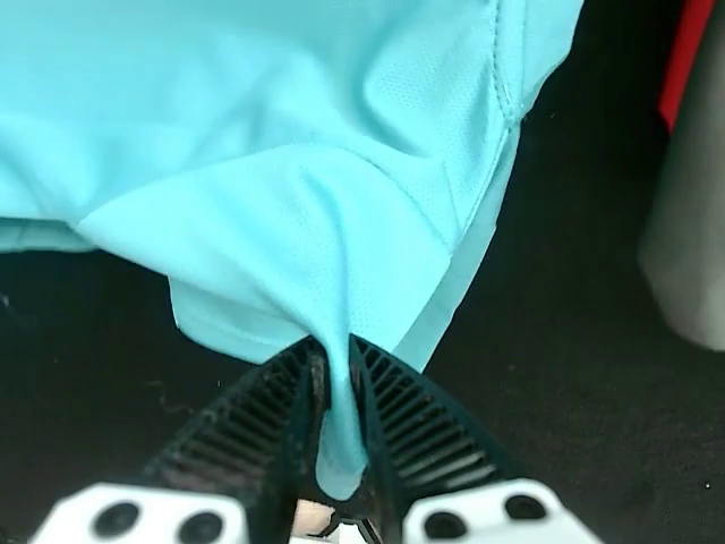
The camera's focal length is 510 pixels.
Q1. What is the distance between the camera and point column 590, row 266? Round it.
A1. about 9 in

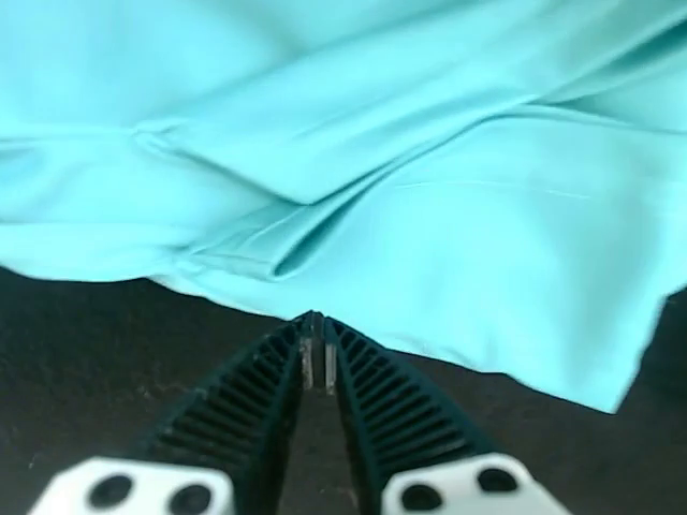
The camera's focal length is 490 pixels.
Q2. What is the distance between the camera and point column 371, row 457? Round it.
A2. about 3 in

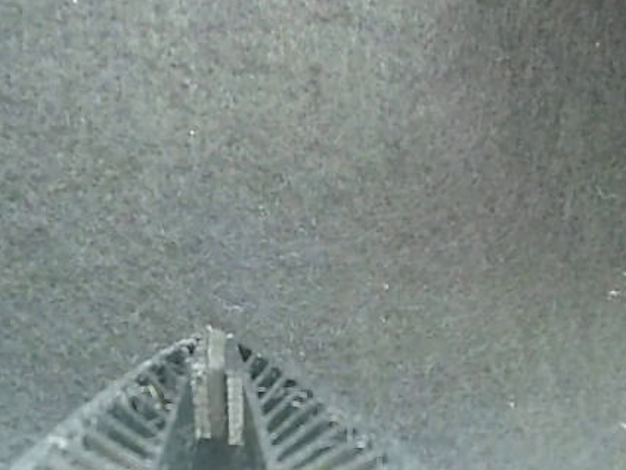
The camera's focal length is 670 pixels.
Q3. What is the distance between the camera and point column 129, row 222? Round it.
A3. about 5 in

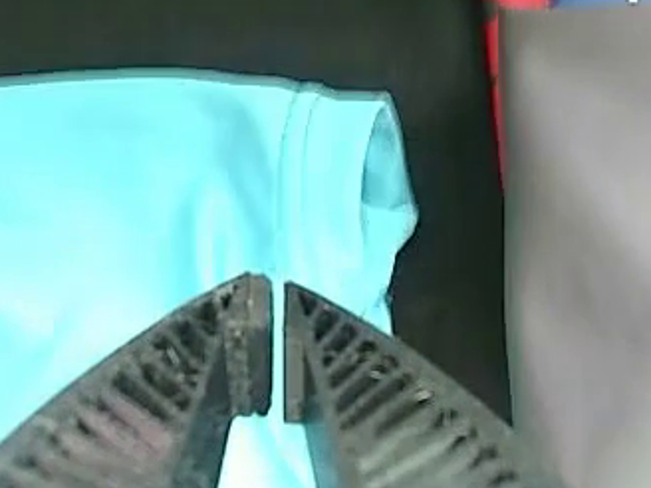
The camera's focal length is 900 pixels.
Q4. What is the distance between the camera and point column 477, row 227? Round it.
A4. about 12 in

